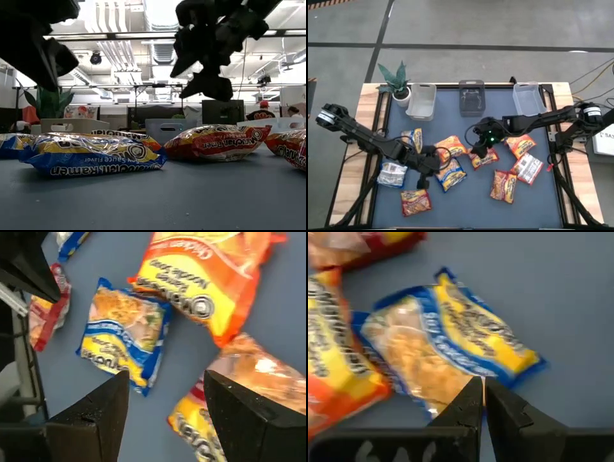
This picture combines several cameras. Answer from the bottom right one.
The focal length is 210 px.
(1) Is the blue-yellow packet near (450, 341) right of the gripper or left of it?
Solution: left
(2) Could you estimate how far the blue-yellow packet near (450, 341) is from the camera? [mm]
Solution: 171
